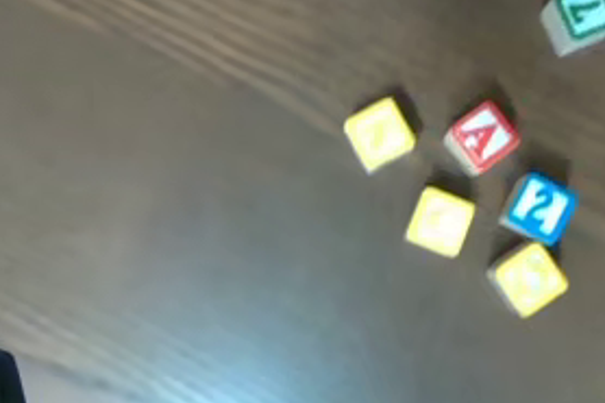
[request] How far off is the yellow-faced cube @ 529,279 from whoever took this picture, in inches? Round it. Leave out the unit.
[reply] 15
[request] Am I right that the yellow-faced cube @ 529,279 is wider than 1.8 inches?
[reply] no
